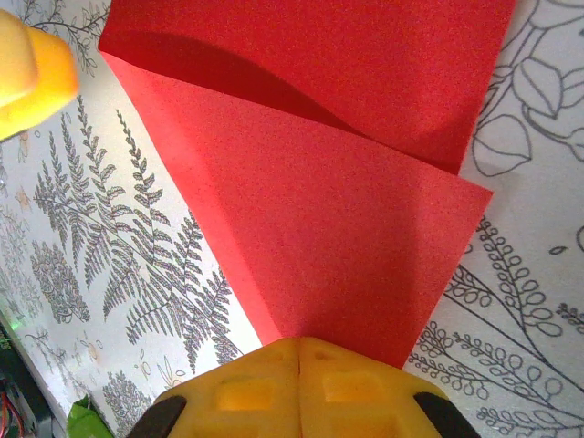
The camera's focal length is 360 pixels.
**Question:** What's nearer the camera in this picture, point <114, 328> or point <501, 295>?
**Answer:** point <501, 295>

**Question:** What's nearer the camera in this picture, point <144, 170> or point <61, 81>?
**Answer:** point <61, 81>

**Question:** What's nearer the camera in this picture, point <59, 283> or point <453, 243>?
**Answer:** point <453, 243>

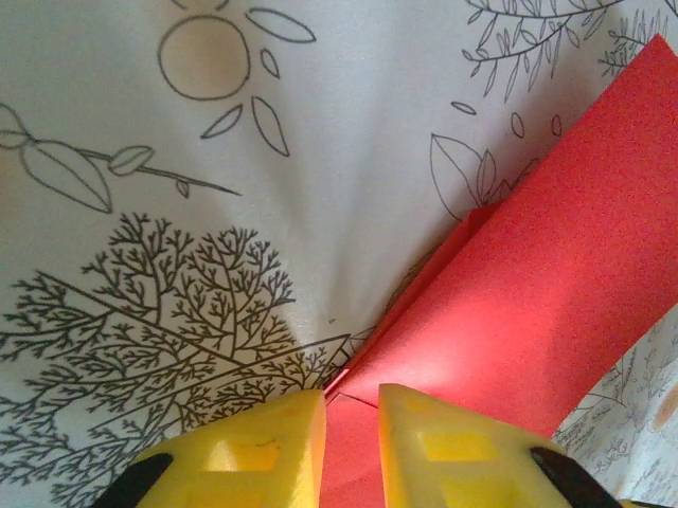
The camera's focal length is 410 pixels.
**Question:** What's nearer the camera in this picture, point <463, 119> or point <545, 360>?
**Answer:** point <463, 119>

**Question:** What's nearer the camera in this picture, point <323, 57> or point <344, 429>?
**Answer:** point <323, 57>

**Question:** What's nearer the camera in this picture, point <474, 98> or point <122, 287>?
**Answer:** point <122, 287>

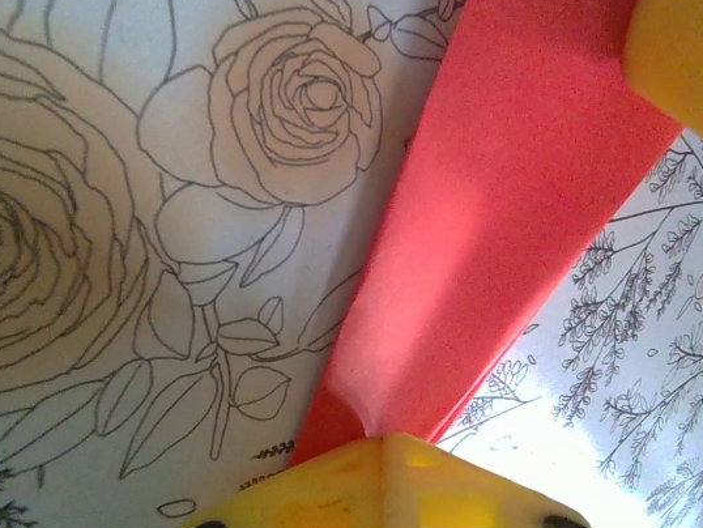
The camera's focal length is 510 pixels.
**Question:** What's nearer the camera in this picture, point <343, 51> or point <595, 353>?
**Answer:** point <343, 51>

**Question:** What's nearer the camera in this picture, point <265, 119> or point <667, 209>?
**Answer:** point <265, 119>

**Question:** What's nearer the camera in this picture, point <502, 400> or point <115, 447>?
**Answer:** point <115, 447>

